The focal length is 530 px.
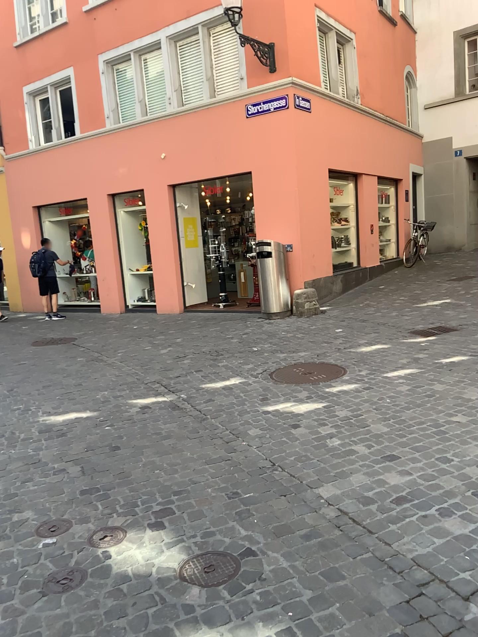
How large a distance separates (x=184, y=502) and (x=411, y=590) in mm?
1229

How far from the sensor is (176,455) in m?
3.45

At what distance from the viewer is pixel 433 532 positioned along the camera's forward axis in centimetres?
233

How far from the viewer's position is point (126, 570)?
2219 mm

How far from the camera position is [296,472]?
3.06 meters

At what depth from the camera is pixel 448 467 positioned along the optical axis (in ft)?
9.47

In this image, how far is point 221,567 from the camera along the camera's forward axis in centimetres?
220

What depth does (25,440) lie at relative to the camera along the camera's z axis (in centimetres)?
391

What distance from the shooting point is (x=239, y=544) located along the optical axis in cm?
236

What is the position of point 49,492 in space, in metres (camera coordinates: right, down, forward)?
(-1.07, 0.99, 3.00)

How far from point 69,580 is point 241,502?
3.02 ft

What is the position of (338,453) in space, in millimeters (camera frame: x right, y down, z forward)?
(606, 838, 3273)

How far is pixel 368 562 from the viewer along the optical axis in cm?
217

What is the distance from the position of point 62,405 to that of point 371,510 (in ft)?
10.3

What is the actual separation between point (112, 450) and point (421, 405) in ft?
7.30

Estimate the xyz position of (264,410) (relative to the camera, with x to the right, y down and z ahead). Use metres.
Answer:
(0.19, 0.75, 4.23)
